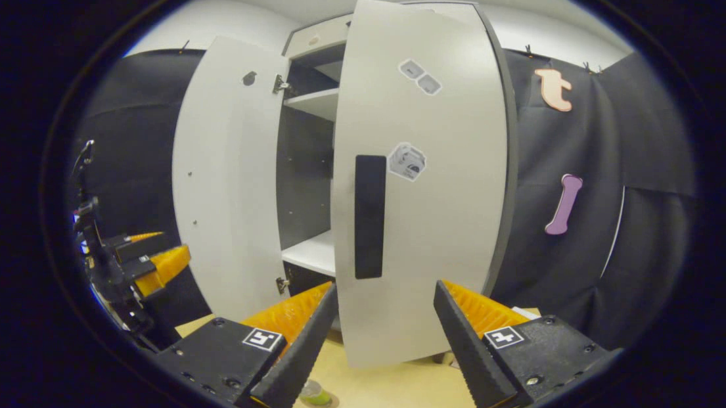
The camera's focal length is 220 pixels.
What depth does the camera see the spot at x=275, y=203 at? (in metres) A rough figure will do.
approx. 0.49 metres
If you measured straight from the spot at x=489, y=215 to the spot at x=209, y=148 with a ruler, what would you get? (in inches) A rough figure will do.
approx. 20 inches
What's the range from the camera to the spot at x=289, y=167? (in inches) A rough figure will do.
approx. 20 inches
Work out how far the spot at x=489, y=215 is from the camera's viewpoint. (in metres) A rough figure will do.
approx. 0.27 metres
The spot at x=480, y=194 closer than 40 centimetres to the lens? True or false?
true
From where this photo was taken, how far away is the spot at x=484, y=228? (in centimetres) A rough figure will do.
approx. 28 centimetres
